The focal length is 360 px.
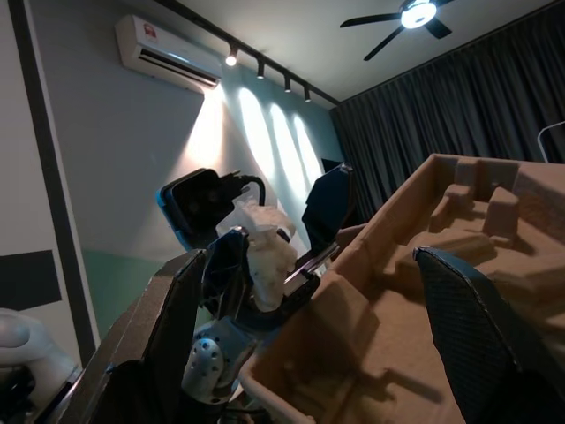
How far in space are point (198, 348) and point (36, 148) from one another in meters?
0.862

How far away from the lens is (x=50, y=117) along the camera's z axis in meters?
0.920

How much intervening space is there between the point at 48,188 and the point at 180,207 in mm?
824

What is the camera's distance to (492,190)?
39.3 centimetres

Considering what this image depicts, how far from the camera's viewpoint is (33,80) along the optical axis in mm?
911

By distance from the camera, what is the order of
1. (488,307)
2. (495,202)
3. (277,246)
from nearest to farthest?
1. (488,307)
2. (277,246)
3. (495,202)

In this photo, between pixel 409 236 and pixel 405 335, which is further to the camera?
pixel 409 236

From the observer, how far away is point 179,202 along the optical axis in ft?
0.808

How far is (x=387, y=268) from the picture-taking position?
318 mm

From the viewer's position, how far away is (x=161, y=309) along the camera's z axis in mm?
73

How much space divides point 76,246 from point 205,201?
0.801 meters

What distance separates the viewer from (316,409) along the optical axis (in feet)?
0.710

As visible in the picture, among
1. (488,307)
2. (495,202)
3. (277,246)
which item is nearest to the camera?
(488,307)

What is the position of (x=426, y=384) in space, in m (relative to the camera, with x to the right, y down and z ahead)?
(0.084, 0.104, 0.210)

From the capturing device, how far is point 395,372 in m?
0.225

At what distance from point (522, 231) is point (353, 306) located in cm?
20.3

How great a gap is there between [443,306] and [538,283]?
21.5cm

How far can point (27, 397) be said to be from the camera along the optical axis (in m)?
0.255

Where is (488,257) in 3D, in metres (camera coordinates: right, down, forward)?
(0.176, 0.042, 0.307)

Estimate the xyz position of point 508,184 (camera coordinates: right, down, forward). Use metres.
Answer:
(0.240, -0.026, 0.381)

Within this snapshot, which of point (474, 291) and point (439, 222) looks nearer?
point (474, 291)

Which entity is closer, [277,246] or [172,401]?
[172,401]
